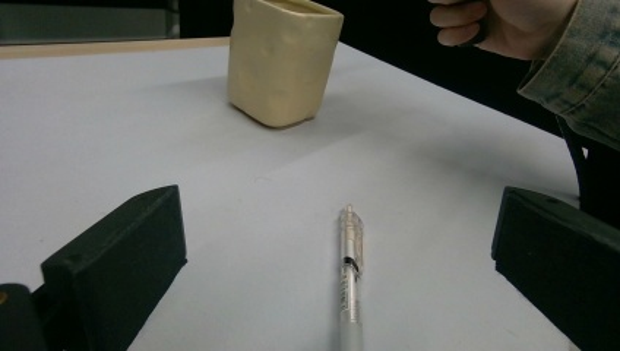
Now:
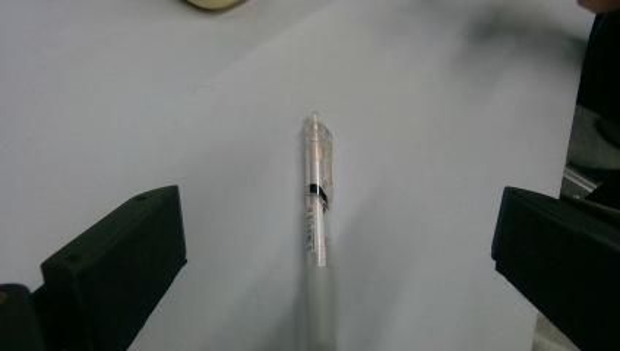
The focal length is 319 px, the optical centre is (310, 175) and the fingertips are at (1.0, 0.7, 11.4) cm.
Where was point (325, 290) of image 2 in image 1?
[356, 342]
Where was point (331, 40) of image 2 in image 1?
[364, 156]
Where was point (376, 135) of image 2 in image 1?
[400, 229]
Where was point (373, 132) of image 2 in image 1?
[398, 227]
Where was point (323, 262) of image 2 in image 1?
[355, 319]
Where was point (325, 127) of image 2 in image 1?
[358, 217]
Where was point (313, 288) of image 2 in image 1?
[346, 340]
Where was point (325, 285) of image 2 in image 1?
[356, 338]
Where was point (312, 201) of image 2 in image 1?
[346, 270]
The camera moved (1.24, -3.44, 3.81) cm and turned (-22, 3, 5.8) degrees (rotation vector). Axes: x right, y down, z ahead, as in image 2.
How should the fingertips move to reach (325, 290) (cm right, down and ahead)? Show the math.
In image 1: (356, 342)
Lens distortion: small
Corrected for the turn = (356, 342) rotated by (22, -3, -5.8) degrees = (344, 202)
Shift in y = 202 - 290 = -88 px
Pixels from centre = 202 - 175 = 27 px
Depth = (focal length * move down - pixels from centre * move ahead) / shift = (319 * (-3.44) - 27 * 3.81) / (-88) = (-1097.36 - 102.87) / (-88) = -1200.23 / (-88) = 13.6 cm
Right of the camera = (x - centre x) * depth / focal length = (325 - 310) * 13.6 / 319 = 0.6 cm
Down from the camera = (y - centre y) * depth / focal length = (290 - 175) * 13.6 / 319 = 4.9 cm
Offset = (right, down, depth) - fingertips = (0.6, 4.9, 13.6) - (1.0, 0.7, 11.4) = (-0.4, 4.2, 2.2) cm
Would the fingertips close on that exact spot? no
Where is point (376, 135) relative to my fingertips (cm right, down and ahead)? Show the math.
In image 1: (400, 229)
Lens distortion: small
Corrected for the turn = (400, 229) rotated by (22, -3, -5.8) degrees = (382, 97)
Shift in y = 97 - 135 = -38 px
Pixels from centre = 97 - 175 = -78 px
Depth = (focal length * move down - pixels from centre * move ahead) / shift = (319 * (-3.44) - (-78) * 3.81) / (-38) = (-1097.36 - (-297.18)) / (-38) = -800.18 / (-38) = 21.1 cm
Right of the camera = (x - centre x) * depth / focal length = (376 - 310) * 21.1 / 319 = 4.4 cm
Down from the camera = (y - centre y) * depth / focal length = (135 - 175) * 21.1 / 319 = -2.6 cm
Offset = (right, down, depth) - fingertips = (4.4, -2.6, 21.1) - (1.0, 0.7, 11.4) = (3.4, -3.3, 9.7) cm
Would the fingertips close on that exact spot? no
